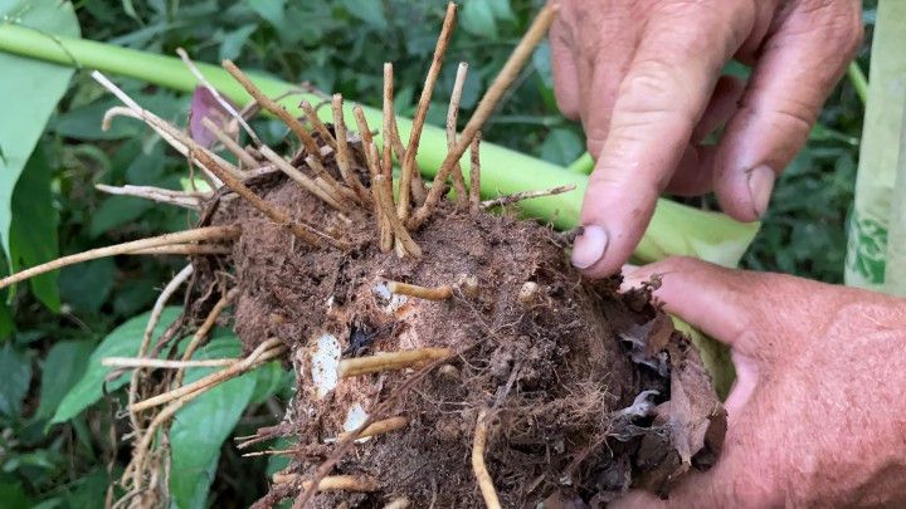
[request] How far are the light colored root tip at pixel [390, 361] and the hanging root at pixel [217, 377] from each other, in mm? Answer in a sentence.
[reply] The 3D distance between the light colored root tip at pixel [390, 361] and the hanging root at pixel [217, 377] comes to 115 mm.
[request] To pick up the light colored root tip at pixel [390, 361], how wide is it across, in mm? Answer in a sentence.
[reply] Measured across, the light colored root tip at pixel [390, 361] comes to 7 mm.
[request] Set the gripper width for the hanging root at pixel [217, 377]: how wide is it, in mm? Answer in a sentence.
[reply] The real width of the hanging root at pixel [217, 377] is roughly 5 mm.
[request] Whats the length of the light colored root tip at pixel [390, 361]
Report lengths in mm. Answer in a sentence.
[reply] Tip to tip, the light colored root tip at pixel [390, 361] measures about 47 mm.
